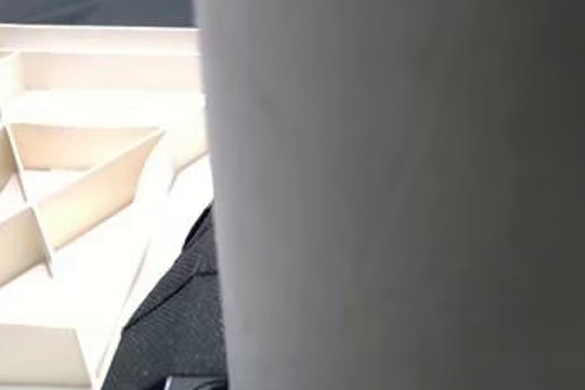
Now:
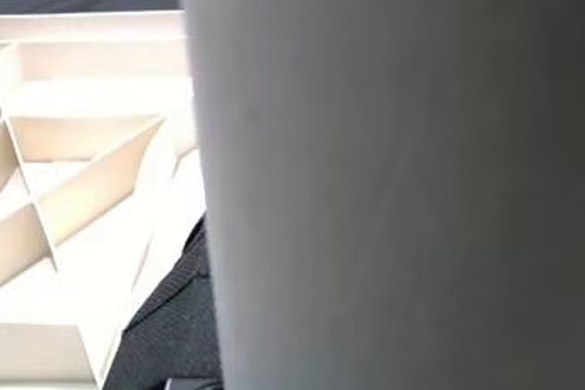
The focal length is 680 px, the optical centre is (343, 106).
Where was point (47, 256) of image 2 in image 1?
[44, 261]
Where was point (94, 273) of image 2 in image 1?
[92, 276]
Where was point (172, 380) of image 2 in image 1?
on the gripper
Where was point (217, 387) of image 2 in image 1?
on the gripper
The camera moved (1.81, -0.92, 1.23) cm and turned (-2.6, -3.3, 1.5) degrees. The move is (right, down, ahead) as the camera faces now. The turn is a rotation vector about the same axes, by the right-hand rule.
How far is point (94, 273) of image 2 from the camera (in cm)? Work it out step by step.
In image 1: (92, 276)
Lens distortion: small
Corrected for the turn = (92, 276) rotated by (2.6, 3.3, -1.5) degrees = (142, 246)
Disparity in x = 142 - 94 = 48 px
Pixels from centre = 142 - 343 = -201 px
Depth = (focal length * move right - pixels from centre * move ahead) / disparity = (680 * 1.81 - (-201) * 1.23) / 48 = (1230.8 - (-247.23)) / 48 = 1478.03 / 48 = 30.8 cm
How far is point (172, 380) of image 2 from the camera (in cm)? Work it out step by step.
In image 1: it moves with the camera, so can't triangulate
Depth by eye ≈ 6.6 cm
